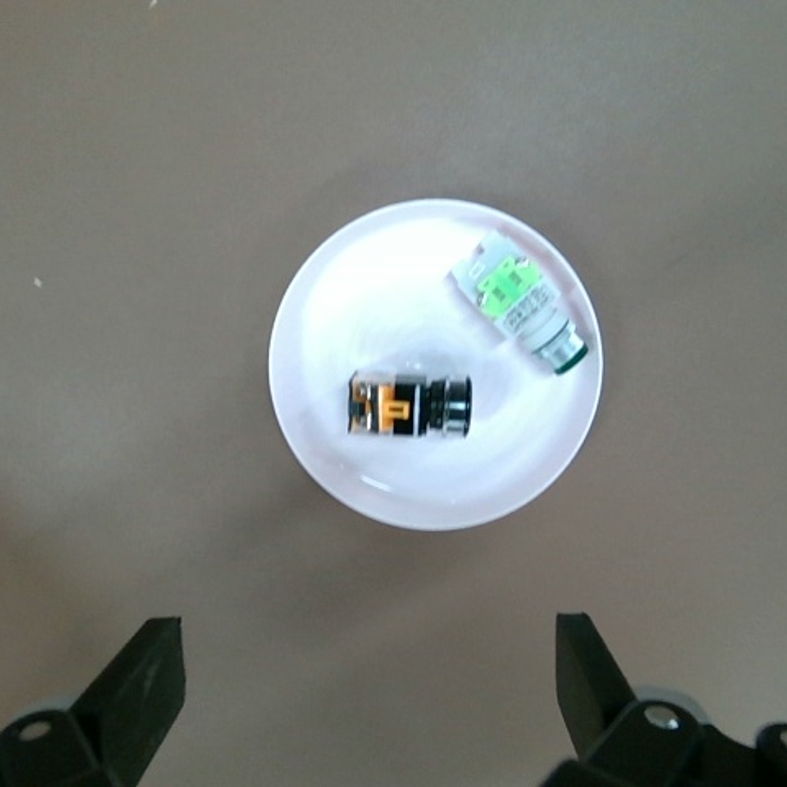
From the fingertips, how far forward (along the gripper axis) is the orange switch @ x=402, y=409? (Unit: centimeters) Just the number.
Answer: 17.8
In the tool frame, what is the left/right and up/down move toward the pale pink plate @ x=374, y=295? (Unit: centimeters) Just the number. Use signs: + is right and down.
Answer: (-0.7, -9.3)
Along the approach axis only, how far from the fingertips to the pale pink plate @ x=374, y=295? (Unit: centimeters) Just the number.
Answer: 20.8
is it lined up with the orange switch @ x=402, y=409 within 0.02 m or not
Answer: no
